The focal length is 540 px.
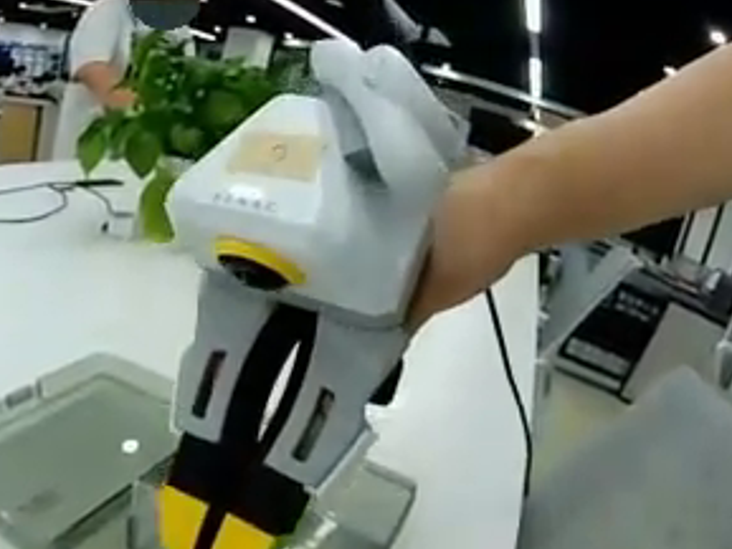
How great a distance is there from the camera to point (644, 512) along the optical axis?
26.8 cm

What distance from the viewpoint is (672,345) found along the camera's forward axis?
2.553 meters

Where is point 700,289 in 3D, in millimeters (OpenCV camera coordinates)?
(1895, 4, 2591)

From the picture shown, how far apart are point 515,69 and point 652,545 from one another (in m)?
5.762

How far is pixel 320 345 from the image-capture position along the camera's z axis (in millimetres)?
186

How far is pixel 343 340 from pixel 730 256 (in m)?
4.847

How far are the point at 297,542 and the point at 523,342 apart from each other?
568mm

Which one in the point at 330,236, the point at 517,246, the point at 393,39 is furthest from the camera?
the point at 393,39

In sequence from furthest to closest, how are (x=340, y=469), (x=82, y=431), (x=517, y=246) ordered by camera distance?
(x=82, y=431) > (x=517, y=246) > (x=340, y=469)

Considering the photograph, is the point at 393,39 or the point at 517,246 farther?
the point at 393,39

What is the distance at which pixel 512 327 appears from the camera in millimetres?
824

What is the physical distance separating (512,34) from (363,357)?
5.400 meters

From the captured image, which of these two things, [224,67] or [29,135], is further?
[29,135]

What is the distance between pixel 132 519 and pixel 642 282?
292.5 centimetres

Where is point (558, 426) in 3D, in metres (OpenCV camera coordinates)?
(0.872, 0.638, 2.197)

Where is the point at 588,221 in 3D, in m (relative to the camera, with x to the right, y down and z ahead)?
(0.105, -0.028, 0.237)

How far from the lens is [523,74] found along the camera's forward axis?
533.0cm

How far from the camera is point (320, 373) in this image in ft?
0.603

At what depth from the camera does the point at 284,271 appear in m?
0.144

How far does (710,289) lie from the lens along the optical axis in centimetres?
259.0

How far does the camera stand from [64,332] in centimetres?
40.9

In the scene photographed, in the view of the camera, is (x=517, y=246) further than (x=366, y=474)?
No

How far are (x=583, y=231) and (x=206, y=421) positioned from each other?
0.189 meters
